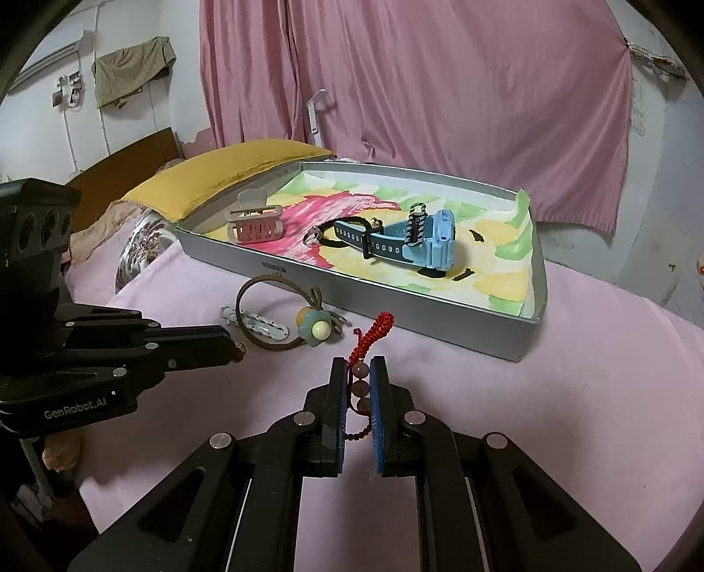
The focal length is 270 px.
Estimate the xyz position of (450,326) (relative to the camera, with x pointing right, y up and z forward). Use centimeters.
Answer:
(5.7, -1.7, 15.1)

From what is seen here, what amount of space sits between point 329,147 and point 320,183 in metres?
1.110

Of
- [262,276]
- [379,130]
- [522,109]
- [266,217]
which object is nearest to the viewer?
[262,276]

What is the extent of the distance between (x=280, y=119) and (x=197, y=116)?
98.3cm

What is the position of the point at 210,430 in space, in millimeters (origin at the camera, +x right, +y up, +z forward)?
(-84, -79, 129)

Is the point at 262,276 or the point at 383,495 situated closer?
the point at 383,495

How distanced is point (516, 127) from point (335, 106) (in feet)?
2.956

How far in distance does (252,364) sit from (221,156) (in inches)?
28.12

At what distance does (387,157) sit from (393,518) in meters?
1.405

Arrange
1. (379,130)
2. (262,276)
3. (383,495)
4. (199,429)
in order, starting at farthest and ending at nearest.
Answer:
(379,130) → (262,276) → (199,429) → (383,495)

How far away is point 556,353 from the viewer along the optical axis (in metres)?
0.150

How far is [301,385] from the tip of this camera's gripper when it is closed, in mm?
43

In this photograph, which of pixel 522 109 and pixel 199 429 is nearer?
pixel 199 429

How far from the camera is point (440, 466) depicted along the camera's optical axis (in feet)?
0.188

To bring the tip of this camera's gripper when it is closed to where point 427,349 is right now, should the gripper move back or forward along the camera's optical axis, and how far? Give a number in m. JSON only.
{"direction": "forward", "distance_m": 0.036}

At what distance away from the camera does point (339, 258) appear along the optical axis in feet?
0.773

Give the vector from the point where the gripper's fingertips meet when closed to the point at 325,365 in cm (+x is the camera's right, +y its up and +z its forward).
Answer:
(-1.9, -0.6, 3.3)

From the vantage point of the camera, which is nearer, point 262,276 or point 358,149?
point 262,276

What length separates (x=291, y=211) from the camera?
1.062ft

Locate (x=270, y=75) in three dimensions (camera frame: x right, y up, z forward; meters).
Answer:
(-0.467, 1.243, 1.086)

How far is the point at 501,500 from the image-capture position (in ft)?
0.145

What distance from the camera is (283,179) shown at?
388mm

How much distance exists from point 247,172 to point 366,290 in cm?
60.0

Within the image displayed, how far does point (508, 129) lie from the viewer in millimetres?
831

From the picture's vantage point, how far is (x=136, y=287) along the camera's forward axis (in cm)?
23.9

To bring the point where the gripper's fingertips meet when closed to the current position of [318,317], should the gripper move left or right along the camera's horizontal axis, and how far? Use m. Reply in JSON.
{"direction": "left", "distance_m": 0.023}

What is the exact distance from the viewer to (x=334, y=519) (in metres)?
0.095
